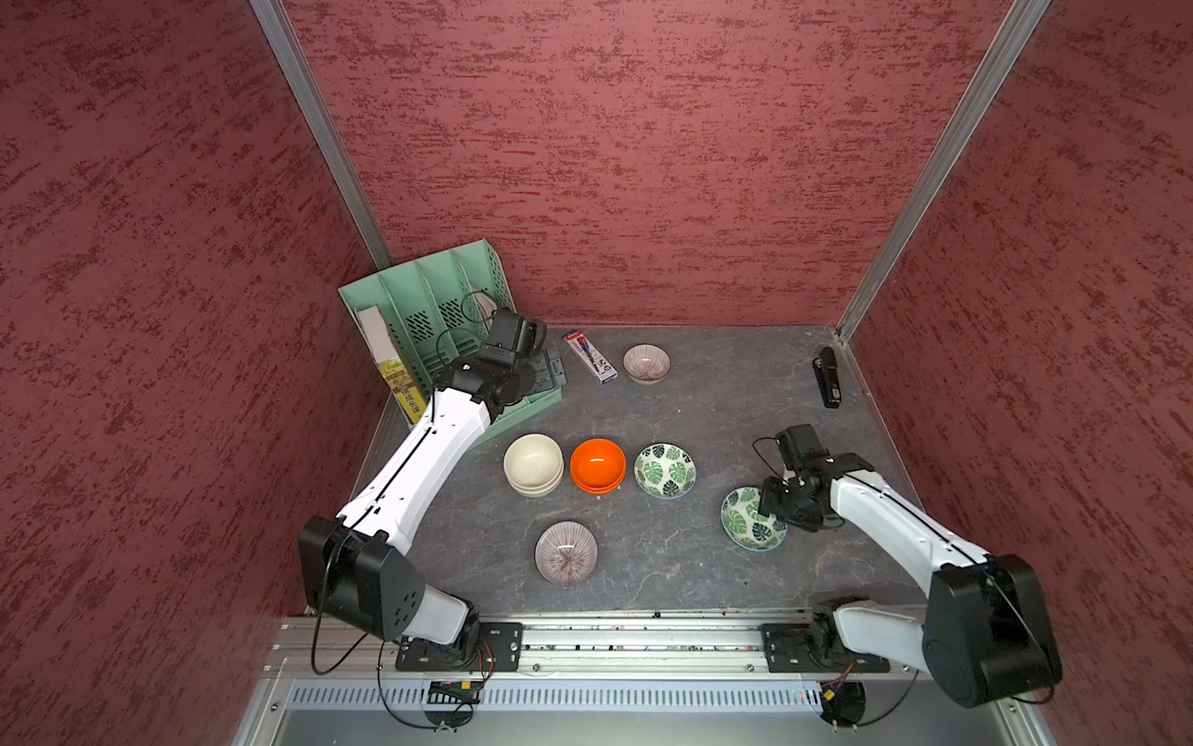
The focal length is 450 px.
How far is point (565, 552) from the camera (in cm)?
84.3
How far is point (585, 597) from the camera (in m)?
0.809
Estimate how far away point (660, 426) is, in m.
1.038
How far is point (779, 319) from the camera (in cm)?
125.8
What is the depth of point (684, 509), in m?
0.916
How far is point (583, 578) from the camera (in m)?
0.816
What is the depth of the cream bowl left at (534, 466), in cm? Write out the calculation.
Physical span ≈ 13.1 cm
Edge pixels: (534, 432), (534, 500)
Span in the image = 500 - 432 = 68 px
Distance from the camera = focal length · physical span / span in the image = 450 · 13.1 / 68 = 86.7 cm
